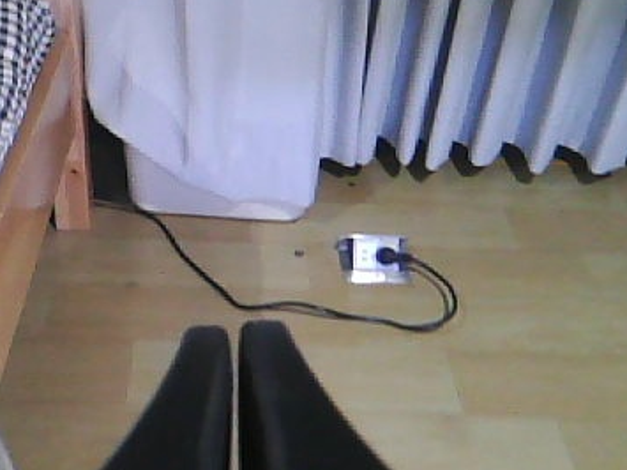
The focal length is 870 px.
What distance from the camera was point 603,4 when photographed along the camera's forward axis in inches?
62.18

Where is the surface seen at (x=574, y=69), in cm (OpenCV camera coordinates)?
(48.0, -30.7, 165.4)

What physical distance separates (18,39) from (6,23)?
27 millimetres

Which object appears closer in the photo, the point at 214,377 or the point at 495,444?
the point at 214,377

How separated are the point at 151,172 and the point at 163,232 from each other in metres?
0.115

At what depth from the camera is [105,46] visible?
1390mm

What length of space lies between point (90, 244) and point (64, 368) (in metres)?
0.311

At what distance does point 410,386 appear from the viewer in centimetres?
135.7

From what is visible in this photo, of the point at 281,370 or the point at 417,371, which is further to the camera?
the point at 417,371

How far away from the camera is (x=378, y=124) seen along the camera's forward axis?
1.724 meters

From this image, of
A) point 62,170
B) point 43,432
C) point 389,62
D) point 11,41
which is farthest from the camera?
point 389,62

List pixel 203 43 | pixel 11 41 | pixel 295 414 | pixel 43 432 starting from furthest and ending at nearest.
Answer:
pixel 203 43, pixel 43 432, pixel 11 41, pixel 295 414

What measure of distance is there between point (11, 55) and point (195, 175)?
0.557 metres

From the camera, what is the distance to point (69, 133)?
4.714 ft

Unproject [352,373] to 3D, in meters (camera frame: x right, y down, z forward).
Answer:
(0.058, 0.210, 1.364)

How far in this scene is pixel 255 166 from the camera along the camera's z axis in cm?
152.6

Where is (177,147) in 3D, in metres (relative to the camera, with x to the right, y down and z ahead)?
(-0.234, -0.150, 1.487)

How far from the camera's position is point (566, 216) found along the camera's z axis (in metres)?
1.738

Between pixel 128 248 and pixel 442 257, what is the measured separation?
56.5 cm

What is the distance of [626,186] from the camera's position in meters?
1.842

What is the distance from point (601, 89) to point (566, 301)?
45.7 cm

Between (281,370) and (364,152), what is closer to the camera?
(281,370)

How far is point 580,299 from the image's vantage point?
5.094 feet
